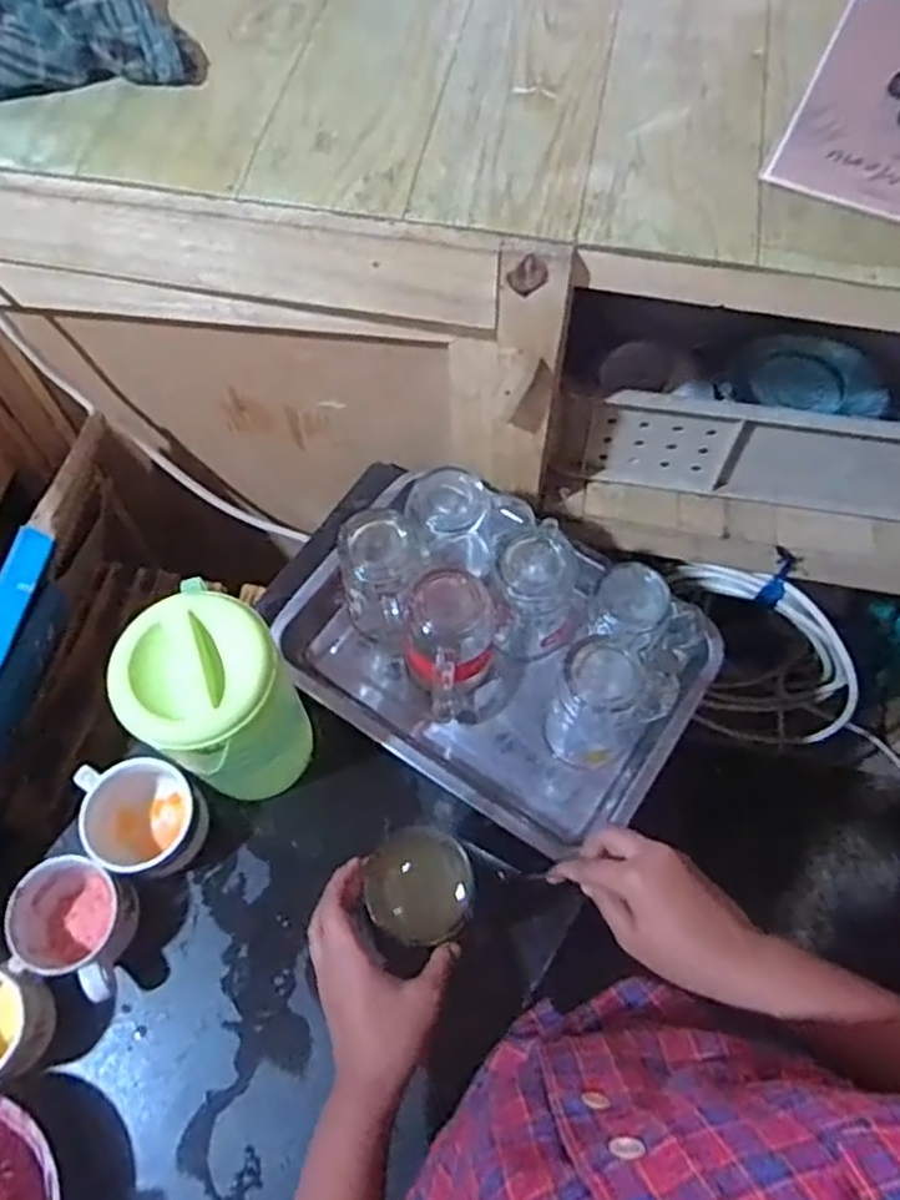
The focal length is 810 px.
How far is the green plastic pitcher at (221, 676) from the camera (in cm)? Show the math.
Endpoints: (124, 629), (313, 753)
Real size ≈ 17.0 cm
Size in pixels = √((313 - 124)² + (753 - 629)²) = 226 px
Distance from the camera = focal length · real size / size in pixels = 810 · 17.0 / 226 = 60.9 cm
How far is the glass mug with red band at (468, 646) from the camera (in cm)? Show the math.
Endpoints: (427, 572), (487, 719)
Real size ≈ 13.5 cm
Size in pixels = √((487 - 427)² + (719 - 572)²) = 159 px
Distance from the camera = focal length · real size / size in pixels = 810 · 13.5 / 159 = 68.8 cm
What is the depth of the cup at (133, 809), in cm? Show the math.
Endpoints: (77, 818), (209, 818)
Real size ≈ 10.7 cm
Size in pixels = 209 - 77 = 132 px
Distance from the camera = focal length · real size / size in pixels = 810 · 10.7 / 132 = 65.7 cm
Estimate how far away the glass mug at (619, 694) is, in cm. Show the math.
Endpoints: (635, 652), (565, 763)
Real size ≈ 10.8 cm
Size in pixels = √((635 - 565)² + (763 - 652)²) = 131 px
Distance from the camera = focal length · real size / size in pixels = 810 · 10.8 / 131 = 66.8 cm
